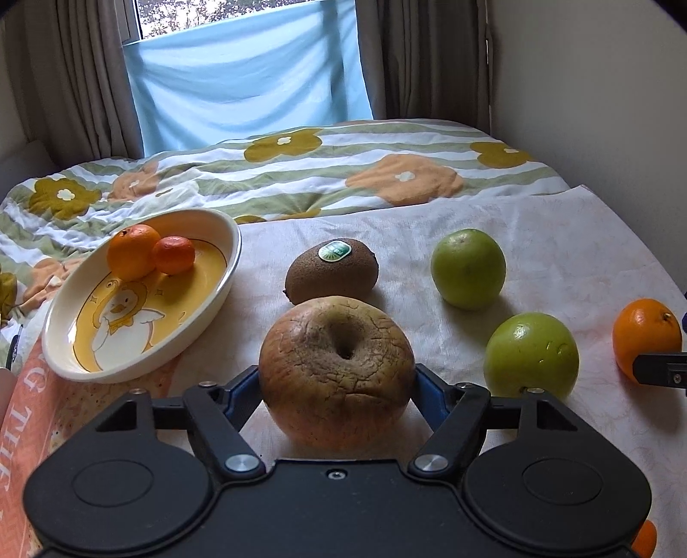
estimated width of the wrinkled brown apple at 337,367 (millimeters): 61
